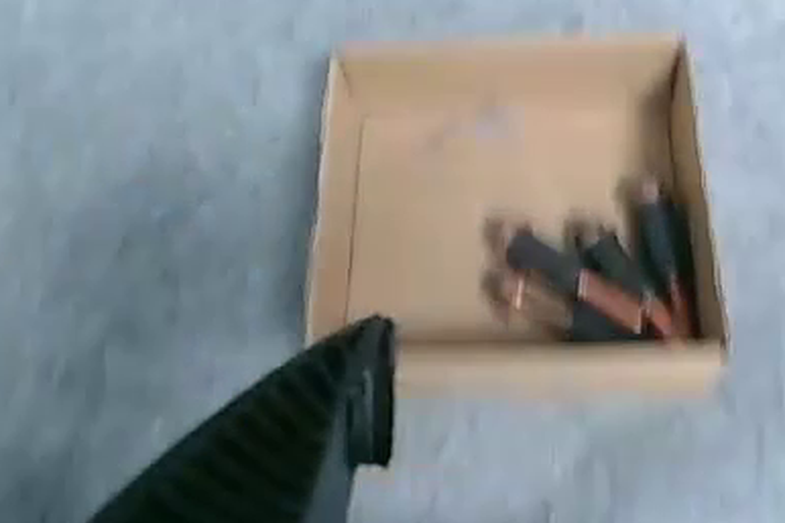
(1) Tell me the width of the box at pixel (446, 135) in the real world. Roughly is fine. Tell me briefly.
Solution: Close to 158 mm.
(2) Give me the depth of the box at pixel (446, 135). Roughly is fine. Tell me briefly.
Solution: Looks like 433 mm.
